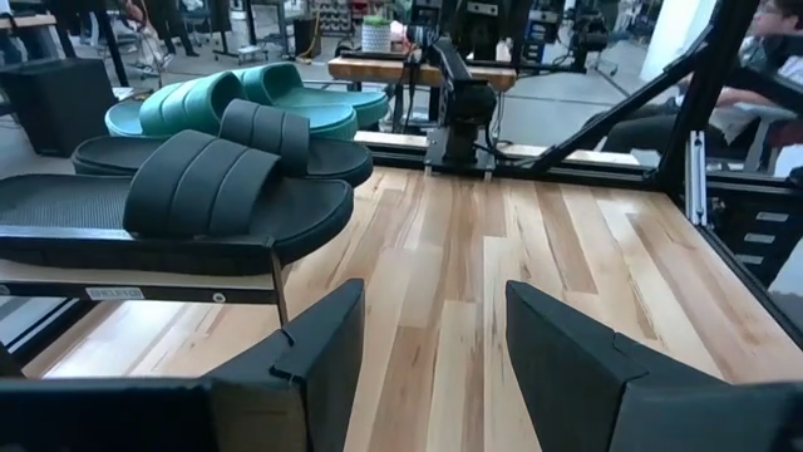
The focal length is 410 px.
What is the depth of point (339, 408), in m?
0.08
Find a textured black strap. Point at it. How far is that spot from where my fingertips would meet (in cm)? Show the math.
Where the fingertips would meet: pixel (441, 300), depth ≈ 11.0 cm
Textured black strap: pixel (198, 181), depth ≈ 24.1 cm
Forward = object depth − fingertip depth = 24.1 − 11.0 = 13.1 cm
Right of the fingertips ≈ -13.2 cm
Down from the fingertips ≈ -4.8 cm
Total distance = √(forward² + right² + down²) = √(13.1² + (-13.2)² + (-4.8)²) = 19.2 cm
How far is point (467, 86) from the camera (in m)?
0.69
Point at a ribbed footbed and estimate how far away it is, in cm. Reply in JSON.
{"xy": [303, 211], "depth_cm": 27.4}
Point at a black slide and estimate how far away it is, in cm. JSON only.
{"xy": [196, 219], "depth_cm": 23.2}
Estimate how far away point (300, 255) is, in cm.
25.3
